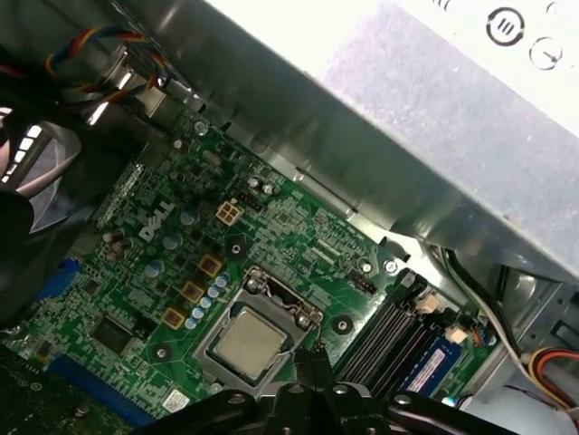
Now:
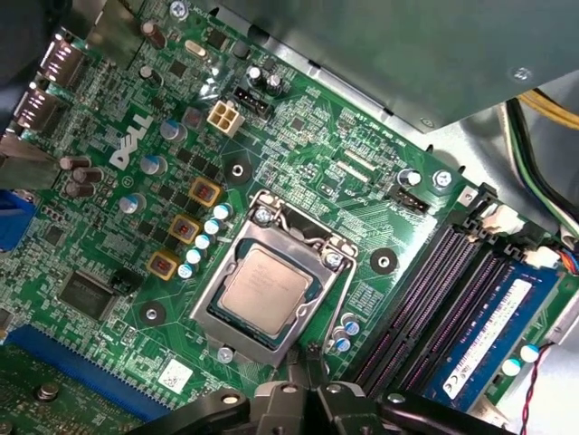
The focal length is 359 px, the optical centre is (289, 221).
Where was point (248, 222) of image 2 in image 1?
[241, 289]
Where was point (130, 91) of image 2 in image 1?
[159, 184]
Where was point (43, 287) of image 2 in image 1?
[79, 326]
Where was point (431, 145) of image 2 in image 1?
[385, 237]
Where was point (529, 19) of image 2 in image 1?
[413, 221]
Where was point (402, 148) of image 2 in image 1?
[361, 241]
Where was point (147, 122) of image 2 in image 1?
[170, 208]
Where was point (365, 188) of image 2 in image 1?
[331, 268]
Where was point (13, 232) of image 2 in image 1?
[61, 283]
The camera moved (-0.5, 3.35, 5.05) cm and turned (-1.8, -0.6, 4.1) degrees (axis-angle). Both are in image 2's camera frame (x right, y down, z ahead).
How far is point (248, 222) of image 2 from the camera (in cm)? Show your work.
Match in image 1: (241, 289)
Lens distortion: small
Without the rotation = (241, 289) rotated by (1.8, 0.6, -4.1) degrees = (250, 280)
Parallax in y = 280 - 222 = 58 px
Pixels from centre = 280 - 221 = 59 px
Depth = (focal length * move down - pixels from centre * move ahead) / parallax = (359 * 3.35 - 59 * 5.05) / 58 = (1202.65 - 297.95) / 58 = 904.7 / 58 = 15.6 cm
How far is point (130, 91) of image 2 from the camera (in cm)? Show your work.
Match in image 1: (159, 184)
Lens distortion: small
Without the rotation = (159, 184) rotated by (1.8, 0.6, -4.1) degrees = (160, 182)
Parallax in y = 182 - 91 = 91 px
Pixels from centre = 182 - 221 = -39 px
Depth = (focal length * move down - pixels from centre * move ahead) / parallax = (359 * 3.35 - (-39) * 5.05) / 91 = (1202.65 - (-196.95)) / 91 = 1399.6 / 91 = 15.4 cm
